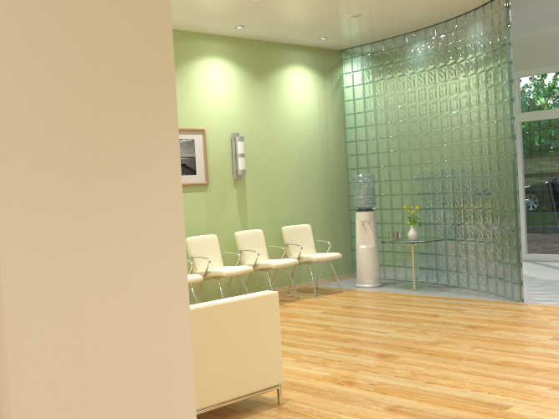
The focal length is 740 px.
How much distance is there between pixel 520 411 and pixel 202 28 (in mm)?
6036

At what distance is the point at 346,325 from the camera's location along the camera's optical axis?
7359 mm

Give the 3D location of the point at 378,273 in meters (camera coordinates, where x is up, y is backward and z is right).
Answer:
(-0.85, -9.92, 1.32)

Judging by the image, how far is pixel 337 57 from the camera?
10.9 metres

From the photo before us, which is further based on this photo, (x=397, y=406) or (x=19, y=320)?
(x=397, y=406)

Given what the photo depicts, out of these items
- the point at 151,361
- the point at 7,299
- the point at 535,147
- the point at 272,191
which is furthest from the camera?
the point at 535,147

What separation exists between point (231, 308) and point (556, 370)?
246 cm

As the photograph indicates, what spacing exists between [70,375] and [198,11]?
18.1 ft

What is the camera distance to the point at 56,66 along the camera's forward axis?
10.7ft

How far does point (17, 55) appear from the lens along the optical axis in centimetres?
314

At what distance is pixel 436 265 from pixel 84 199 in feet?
23.4

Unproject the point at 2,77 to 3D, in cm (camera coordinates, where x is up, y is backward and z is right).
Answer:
(55, -309, -116)

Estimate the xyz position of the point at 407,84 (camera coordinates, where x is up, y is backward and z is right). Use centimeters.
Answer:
(167, -1002, 171)

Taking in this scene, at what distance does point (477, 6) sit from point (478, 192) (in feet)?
7.11

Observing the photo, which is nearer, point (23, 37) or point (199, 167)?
point (23, 37)

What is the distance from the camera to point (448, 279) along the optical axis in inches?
379

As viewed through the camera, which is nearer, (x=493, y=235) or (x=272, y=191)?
(x=493, y=235)

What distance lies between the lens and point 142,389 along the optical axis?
11.7 feet

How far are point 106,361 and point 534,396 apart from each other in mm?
2777

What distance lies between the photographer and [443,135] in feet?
31.2

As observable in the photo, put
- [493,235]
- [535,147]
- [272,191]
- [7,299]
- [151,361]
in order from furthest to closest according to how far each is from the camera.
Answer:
[535,147] > [272,191] > [493,235] > [151,361] > [7,299]

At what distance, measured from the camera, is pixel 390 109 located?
10.3m

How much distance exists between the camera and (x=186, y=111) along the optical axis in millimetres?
8907
